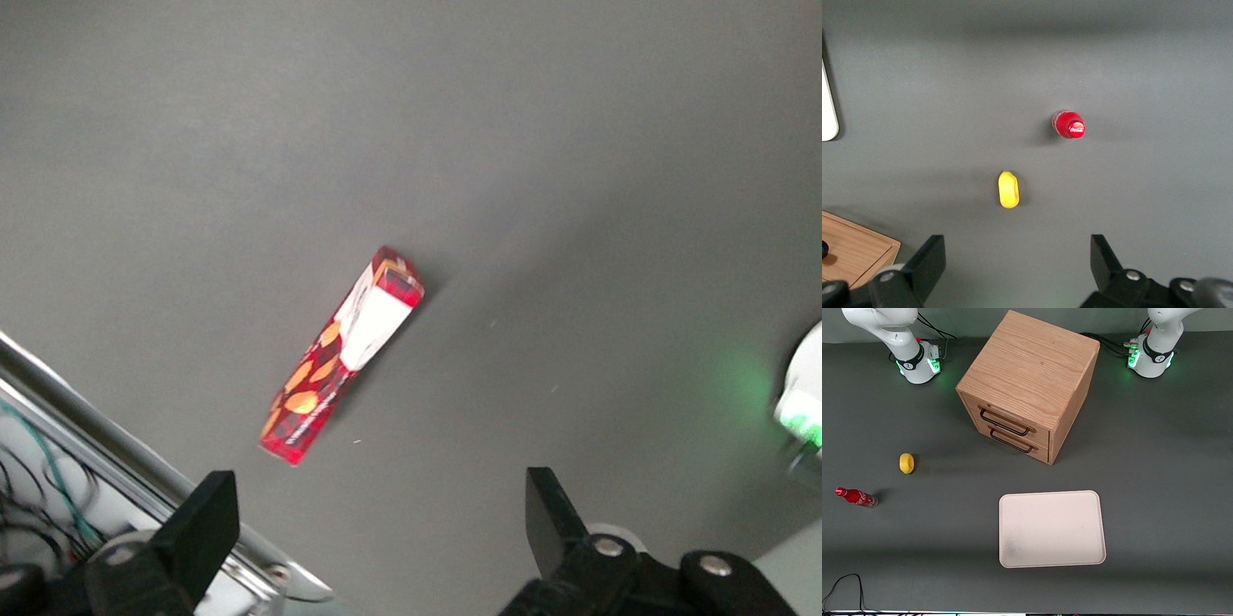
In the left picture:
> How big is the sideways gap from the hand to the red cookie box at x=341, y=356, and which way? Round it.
5 cm left
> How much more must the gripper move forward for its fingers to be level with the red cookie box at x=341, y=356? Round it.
29 cm
